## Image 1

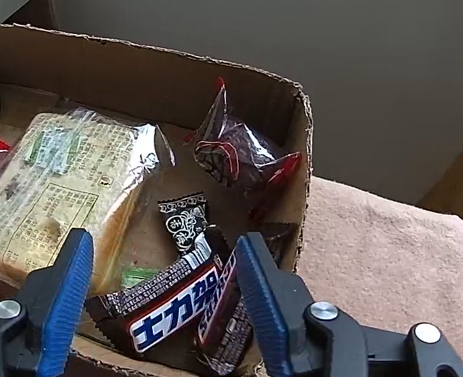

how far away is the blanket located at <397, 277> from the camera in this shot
22.3 cm

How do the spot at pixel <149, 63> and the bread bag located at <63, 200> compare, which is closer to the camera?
the bread bag located at <63, 200>

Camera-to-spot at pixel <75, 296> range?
9.1 cm

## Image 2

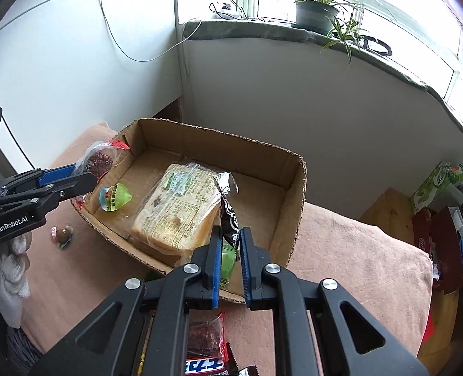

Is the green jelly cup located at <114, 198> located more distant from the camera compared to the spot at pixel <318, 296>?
yes

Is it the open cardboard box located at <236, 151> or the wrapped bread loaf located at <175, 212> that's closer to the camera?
the wrapped bread loaf

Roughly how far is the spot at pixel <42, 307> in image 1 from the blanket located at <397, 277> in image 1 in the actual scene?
21.7 cm

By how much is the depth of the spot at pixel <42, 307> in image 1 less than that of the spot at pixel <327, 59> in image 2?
32.0 cm

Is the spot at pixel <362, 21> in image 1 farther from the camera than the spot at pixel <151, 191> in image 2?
yes

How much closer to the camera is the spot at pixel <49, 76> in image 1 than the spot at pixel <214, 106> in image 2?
45.7 cm

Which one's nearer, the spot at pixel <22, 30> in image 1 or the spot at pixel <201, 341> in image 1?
the spot at pixel <201, 341> in image 1

